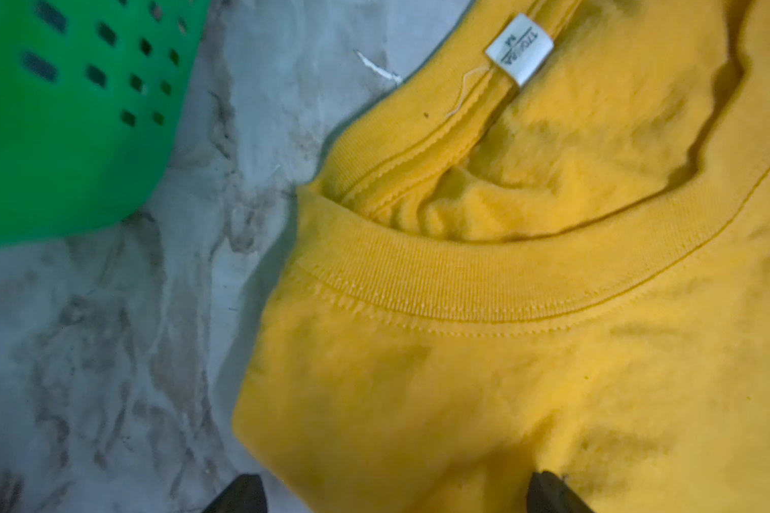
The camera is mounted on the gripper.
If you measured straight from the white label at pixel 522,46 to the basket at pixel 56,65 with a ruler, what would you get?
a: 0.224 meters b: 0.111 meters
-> b
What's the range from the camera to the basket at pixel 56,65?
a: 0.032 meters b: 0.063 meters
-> b
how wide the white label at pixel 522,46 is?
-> 0.015 meters
